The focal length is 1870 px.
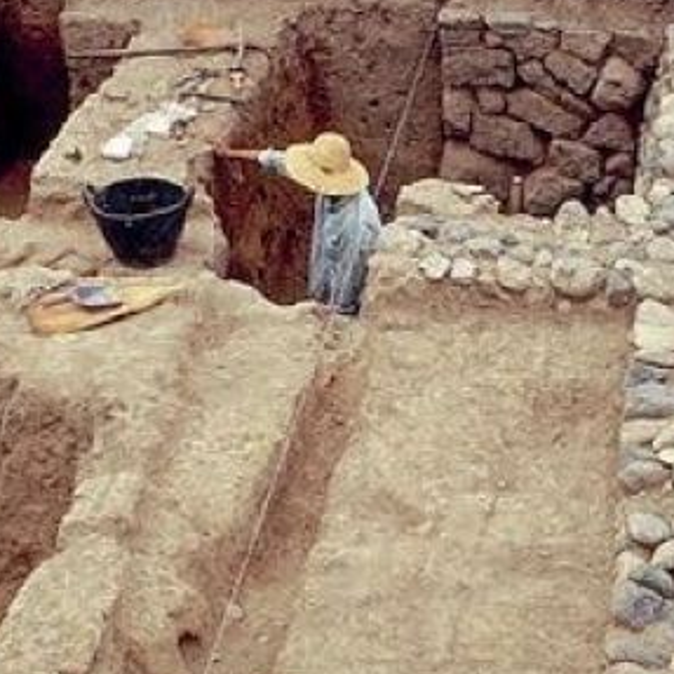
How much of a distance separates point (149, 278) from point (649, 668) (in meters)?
2.47

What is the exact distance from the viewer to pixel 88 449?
18.5ft

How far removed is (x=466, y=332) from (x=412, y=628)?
138 centimetres

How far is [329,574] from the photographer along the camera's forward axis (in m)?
5.11

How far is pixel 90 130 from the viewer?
7.21m

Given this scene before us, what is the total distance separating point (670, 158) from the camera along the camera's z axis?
6.81 m

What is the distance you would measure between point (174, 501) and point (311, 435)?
1.93ft

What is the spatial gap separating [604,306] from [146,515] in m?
1.71

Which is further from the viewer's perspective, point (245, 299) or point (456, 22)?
point (456, 22)

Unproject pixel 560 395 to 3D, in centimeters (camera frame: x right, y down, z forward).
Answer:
(68, 18, 575)

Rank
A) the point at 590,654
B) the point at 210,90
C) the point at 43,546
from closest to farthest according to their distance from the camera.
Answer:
the point at 590,654
the point at 43,546
the point at 210,90

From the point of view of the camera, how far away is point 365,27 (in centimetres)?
820

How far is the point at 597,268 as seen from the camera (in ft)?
19.9

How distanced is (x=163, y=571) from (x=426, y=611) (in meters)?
0.70

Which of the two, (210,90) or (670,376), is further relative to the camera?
(210,90)

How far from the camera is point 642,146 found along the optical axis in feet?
24.3

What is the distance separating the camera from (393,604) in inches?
197

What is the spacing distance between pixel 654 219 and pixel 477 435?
1.21 meters

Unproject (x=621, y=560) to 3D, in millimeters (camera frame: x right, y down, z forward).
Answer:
(720, 563, 4819)

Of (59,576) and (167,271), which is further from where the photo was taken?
(167,271)

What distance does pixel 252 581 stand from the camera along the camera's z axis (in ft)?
17.3

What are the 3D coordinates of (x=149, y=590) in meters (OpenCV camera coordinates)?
(-0.49, 0.66, 4.95)

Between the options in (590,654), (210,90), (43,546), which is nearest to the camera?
(590,654)
